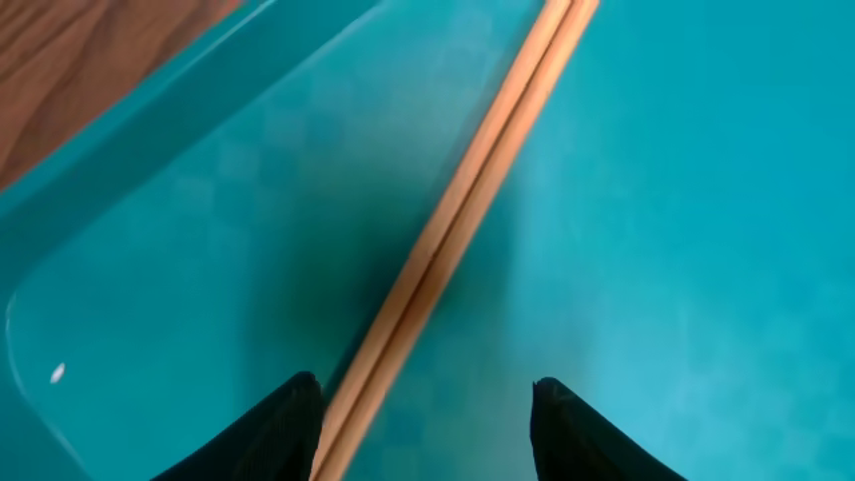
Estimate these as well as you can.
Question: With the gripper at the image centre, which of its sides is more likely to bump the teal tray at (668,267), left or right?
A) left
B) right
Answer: B

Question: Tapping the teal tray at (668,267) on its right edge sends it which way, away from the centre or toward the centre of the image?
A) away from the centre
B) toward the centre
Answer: B

